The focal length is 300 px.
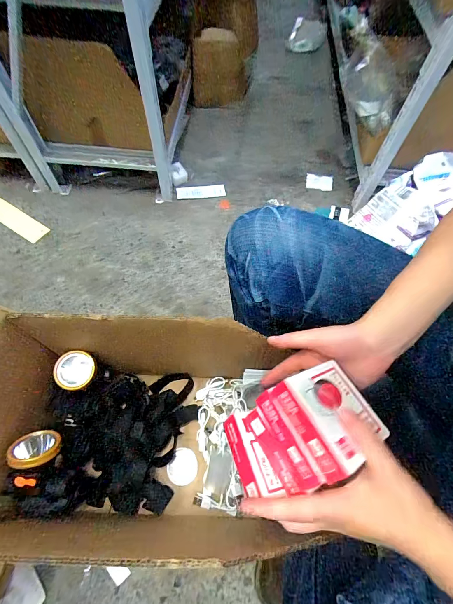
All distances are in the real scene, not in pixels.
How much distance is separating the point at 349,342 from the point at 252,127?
38.83 inches

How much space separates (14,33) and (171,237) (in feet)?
1.906

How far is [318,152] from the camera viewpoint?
1225 millimetres

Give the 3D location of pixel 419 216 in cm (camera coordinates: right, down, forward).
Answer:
(52.4, -23.2, 80.6)

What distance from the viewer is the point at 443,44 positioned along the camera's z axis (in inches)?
24.59

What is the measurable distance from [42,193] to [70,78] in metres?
0.389

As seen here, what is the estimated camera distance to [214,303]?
828 mm

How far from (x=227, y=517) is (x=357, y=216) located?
83.9 cm

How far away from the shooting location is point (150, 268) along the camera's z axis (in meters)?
0.872

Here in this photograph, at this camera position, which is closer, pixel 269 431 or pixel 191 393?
pixel 269 431

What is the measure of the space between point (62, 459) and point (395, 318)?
45.0cm

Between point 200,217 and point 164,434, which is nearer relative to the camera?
point 164,434

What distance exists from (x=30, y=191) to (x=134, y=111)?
0.465m

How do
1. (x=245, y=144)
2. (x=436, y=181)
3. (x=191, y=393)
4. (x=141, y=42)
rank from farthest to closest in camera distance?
(x=245, y=144), (x=436, y=181), (x=141, y=42), (x=191, y=393)

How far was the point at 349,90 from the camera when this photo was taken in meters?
0.957

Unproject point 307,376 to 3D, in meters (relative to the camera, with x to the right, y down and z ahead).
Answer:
(0.076, 0.070, 0.280)

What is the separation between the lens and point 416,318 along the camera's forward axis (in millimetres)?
297

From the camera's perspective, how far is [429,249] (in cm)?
31.6

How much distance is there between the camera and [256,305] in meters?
0.366

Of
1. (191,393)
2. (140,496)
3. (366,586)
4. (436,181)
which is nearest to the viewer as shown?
(366,586)

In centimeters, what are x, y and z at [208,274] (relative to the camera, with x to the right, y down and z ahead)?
(-5.1, -8.0, 87.0)

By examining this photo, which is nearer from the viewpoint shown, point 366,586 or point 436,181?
point 366,586

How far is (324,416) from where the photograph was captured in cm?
25.4
